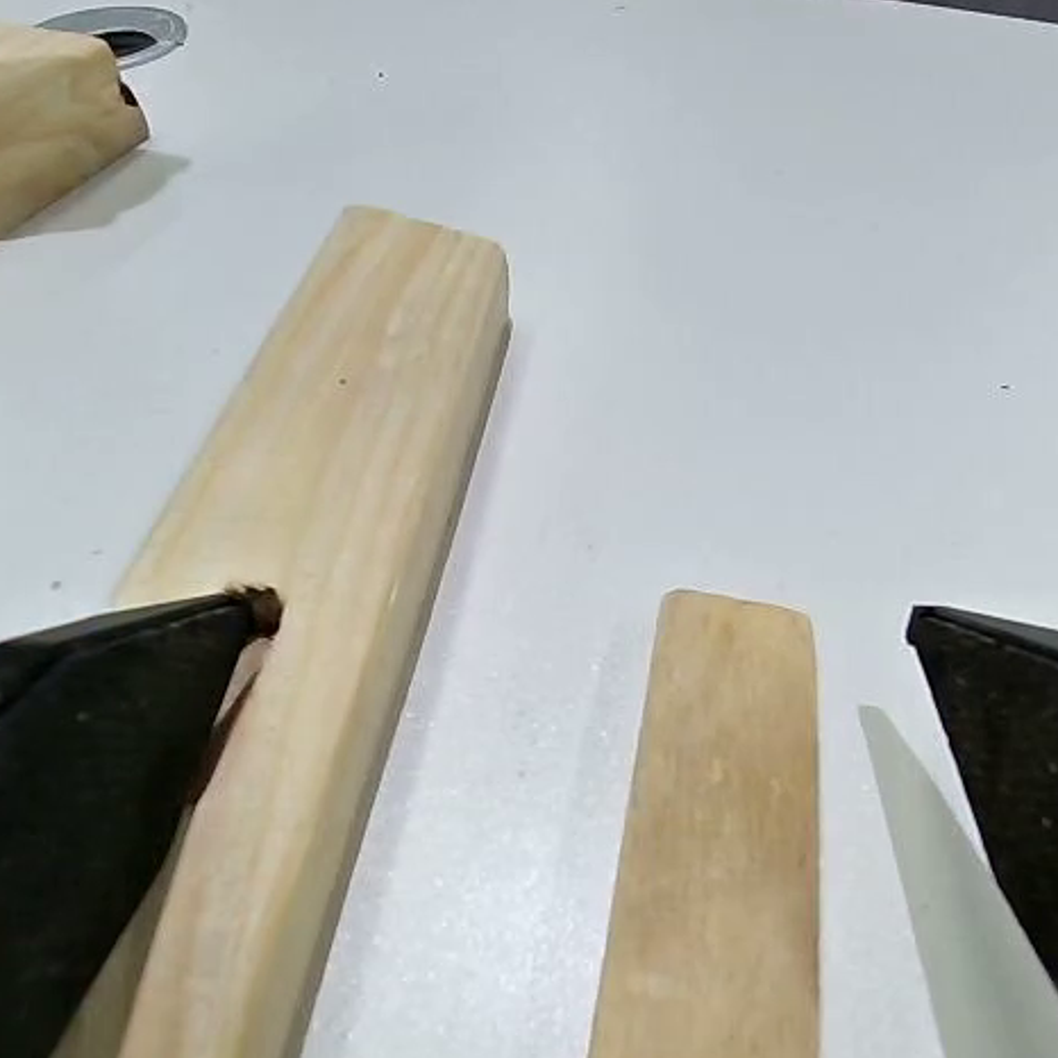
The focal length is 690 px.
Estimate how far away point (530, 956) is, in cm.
8.6
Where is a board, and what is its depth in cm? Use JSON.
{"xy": [711, 963], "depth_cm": 8.1}
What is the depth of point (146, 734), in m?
0.071
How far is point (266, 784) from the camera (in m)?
0.084
